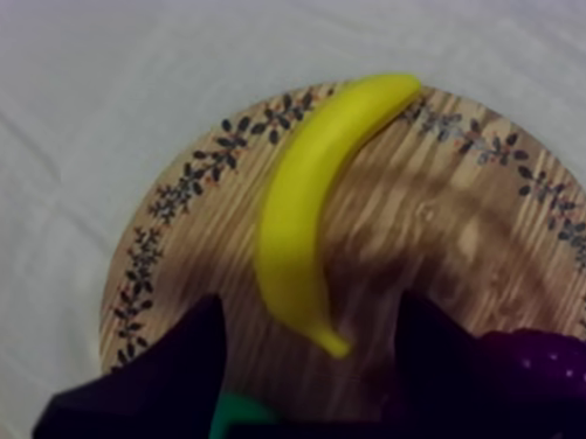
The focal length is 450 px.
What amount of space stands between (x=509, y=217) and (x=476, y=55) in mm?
106

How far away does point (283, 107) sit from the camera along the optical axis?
0.26m

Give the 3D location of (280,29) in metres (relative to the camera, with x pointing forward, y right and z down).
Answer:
(0.280, -0.009, -0.125)

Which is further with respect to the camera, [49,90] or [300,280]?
[49,90]

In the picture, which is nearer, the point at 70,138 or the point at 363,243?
the point at 363,243

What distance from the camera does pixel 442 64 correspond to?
0.26 metres

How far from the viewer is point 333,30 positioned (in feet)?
0.90

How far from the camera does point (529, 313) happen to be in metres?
0.23

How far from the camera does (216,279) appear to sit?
0.26 m

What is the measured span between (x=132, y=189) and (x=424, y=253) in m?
0.19

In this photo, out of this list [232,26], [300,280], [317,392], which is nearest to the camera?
[300,280]

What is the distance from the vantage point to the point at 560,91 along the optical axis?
0.24m

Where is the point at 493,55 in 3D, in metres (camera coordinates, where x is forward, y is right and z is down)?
(0.256, 0.128, -0.106)

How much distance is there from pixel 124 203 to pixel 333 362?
16.6 centimetres

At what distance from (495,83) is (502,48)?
2.7cm

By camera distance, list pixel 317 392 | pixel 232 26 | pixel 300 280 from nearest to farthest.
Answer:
pixel 300 280
pixel 317 392
pixel 232 26

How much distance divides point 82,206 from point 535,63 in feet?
1.04

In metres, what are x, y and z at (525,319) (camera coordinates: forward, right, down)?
(0.234, 0.136, 0.058)

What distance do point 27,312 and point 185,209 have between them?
15.4cm

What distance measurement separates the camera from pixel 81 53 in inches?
11.85

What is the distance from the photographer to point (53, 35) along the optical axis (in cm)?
30.7

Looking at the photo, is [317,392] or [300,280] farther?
[317,392]

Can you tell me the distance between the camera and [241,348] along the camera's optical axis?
0.26 metres
